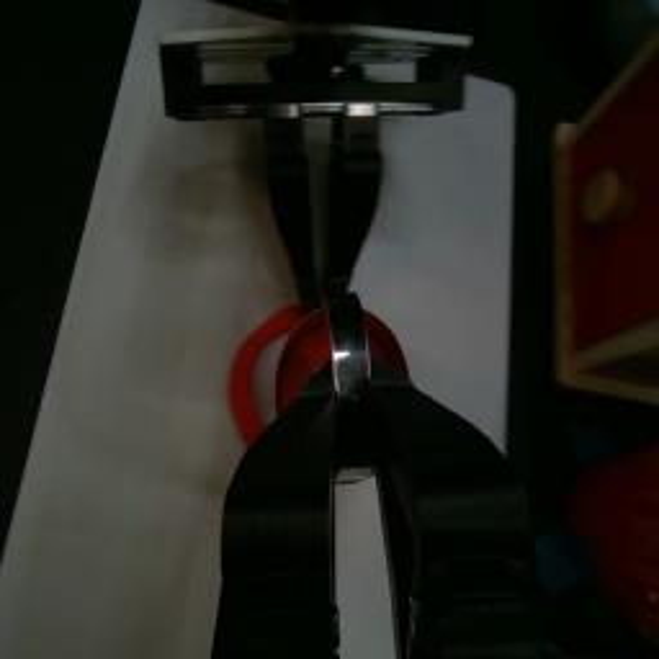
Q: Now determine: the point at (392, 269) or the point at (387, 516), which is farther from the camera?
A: The point at (392, 269)
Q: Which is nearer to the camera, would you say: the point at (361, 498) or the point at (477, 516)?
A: The point at (477, 516)
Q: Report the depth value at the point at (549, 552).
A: About 0.244 m
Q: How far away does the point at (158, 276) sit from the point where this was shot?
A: About 0.248 m
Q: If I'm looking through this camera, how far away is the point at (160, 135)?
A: About 0.264 m
